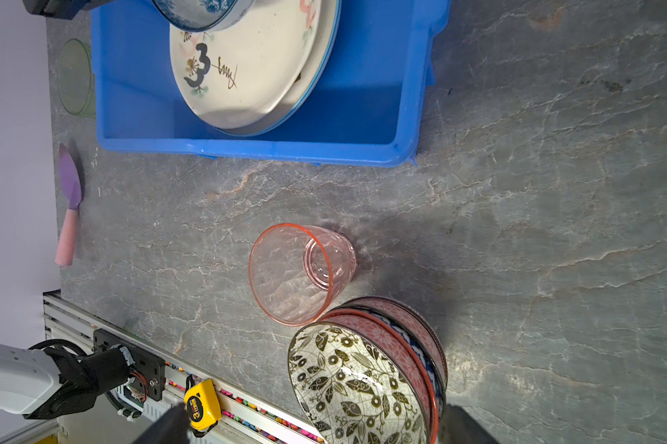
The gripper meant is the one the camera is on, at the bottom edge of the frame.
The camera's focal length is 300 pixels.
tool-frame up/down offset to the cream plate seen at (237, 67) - Up by 0.113 meters
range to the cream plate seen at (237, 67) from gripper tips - 0.338 meters
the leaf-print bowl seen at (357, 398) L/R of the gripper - Right
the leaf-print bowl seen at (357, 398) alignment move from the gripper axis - Right by 0.041 meters, down by 0.139 meters
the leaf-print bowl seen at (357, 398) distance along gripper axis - 0.120 meters
